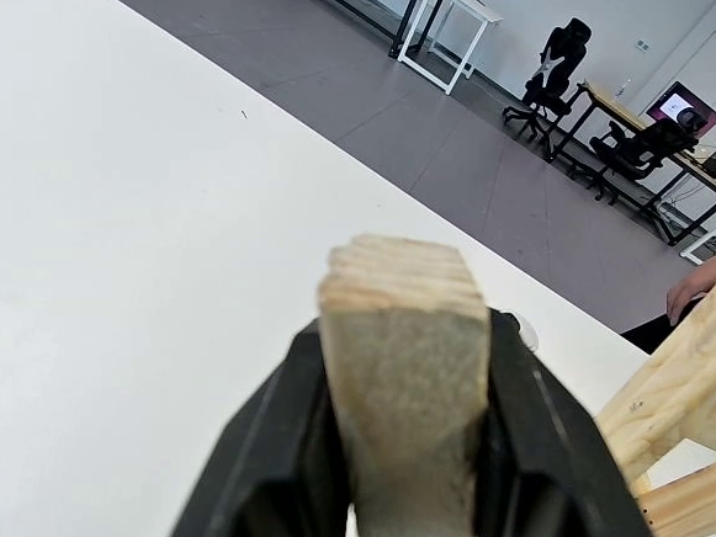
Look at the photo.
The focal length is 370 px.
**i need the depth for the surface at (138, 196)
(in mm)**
about 326 mm

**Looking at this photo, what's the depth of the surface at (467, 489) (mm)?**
about 60 mm

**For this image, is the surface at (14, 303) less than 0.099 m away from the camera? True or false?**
false

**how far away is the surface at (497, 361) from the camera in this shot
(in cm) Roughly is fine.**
about 6 cm

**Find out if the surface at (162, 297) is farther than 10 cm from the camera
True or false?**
true

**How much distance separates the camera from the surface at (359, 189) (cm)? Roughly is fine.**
about 48 cm

